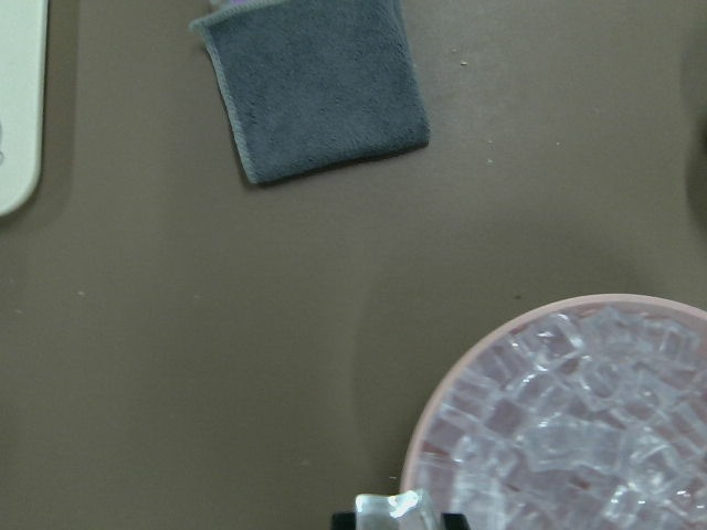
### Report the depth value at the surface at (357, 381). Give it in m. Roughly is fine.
0.32 metres.

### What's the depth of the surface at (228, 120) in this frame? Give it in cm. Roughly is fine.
34 centimetres.

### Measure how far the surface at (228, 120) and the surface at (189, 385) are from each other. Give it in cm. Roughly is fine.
17 centimetres.

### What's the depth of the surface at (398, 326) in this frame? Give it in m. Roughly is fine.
0.33 metres.

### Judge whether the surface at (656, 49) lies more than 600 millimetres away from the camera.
No.

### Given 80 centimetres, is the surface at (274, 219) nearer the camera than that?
Yes.

